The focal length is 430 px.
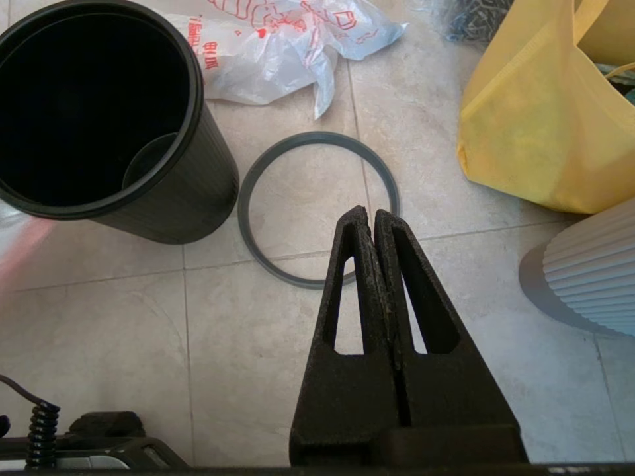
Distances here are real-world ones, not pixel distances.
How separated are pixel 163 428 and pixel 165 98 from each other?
0.488m

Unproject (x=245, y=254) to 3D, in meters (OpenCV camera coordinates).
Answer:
(-0.115, 0.027, 0.682)

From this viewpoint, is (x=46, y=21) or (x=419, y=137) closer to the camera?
(x=46, y=21)

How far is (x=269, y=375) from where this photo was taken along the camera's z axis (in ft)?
2.097

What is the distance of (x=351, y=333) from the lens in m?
0.641

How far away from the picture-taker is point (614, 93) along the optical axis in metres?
0.357

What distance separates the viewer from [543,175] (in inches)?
21.41

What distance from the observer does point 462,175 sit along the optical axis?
68.0 centimetres

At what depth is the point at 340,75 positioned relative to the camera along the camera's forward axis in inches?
28.74

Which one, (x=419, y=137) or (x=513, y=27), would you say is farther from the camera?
(x=419, y=137)

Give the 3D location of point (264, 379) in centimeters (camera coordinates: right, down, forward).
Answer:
(-7.9, 21.2, 63.9)

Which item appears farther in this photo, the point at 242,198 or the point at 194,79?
the point at 242,198

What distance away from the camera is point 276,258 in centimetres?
67.7

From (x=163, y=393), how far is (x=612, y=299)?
61.2 cm

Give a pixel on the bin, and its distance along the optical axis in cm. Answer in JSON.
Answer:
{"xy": [85, 113], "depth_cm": 60.4}

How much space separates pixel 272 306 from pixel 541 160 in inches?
17.11

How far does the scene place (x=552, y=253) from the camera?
0.530 m

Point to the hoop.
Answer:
[317, 208]

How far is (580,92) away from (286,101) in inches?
18.21
